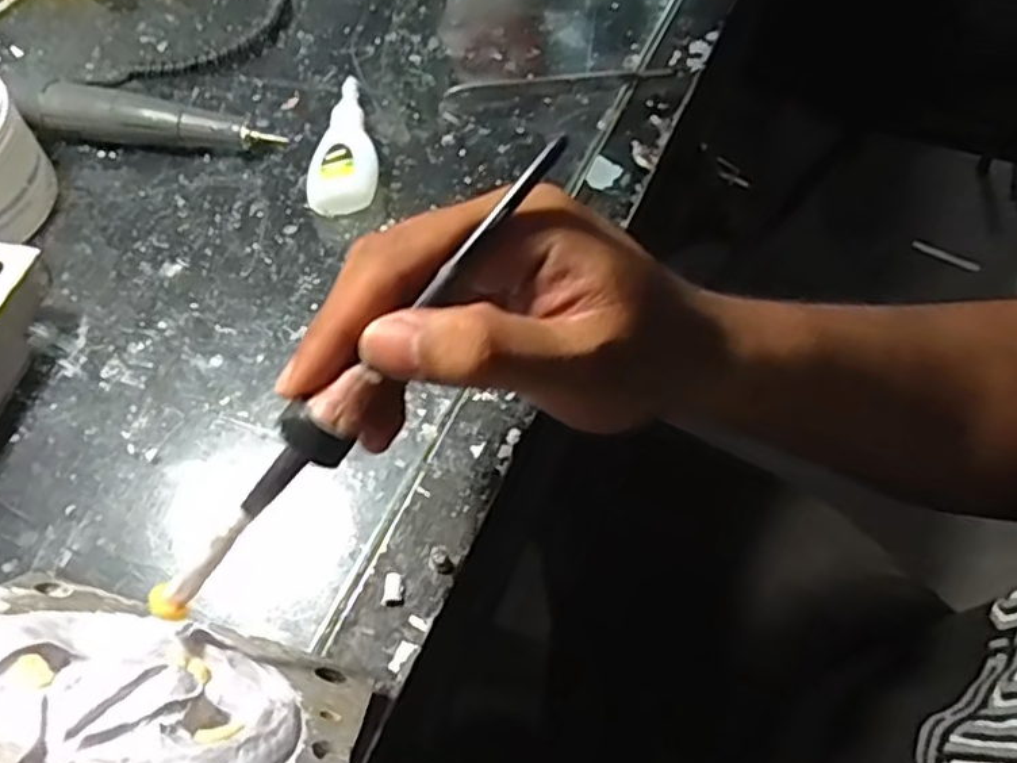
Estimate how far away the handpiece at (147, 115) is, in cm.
41.7
